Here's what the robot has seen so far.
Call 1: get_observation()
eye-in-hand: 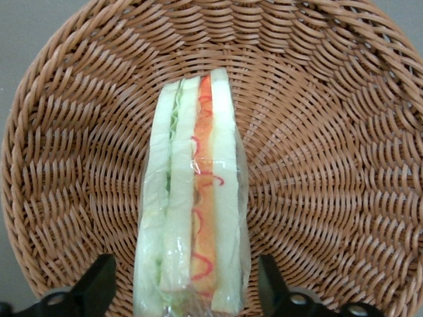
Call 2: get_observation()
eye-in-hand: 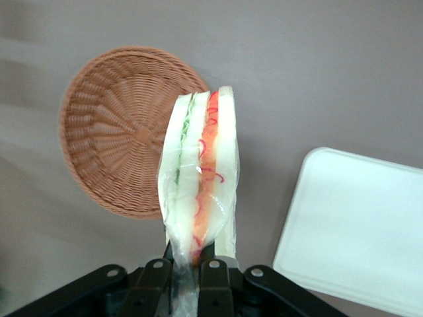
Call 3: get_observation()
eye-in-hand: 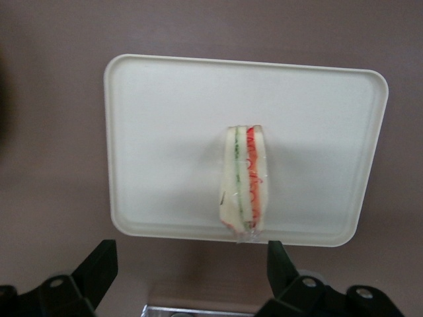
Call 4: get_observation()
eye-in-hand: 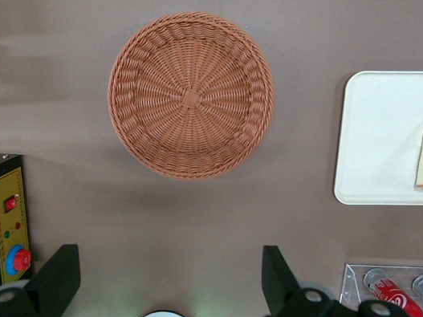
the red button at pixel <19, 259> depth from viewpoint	0.600 meters
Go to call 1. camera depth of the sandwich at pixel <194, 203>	0.137 meters
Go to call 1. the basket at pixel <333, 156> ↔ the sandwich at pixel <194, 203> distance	0.131 meters
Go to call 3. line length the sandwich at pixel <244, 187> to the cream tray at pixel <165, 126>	0.144 meters
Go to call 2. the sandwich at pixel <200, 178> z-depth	0.147 meters
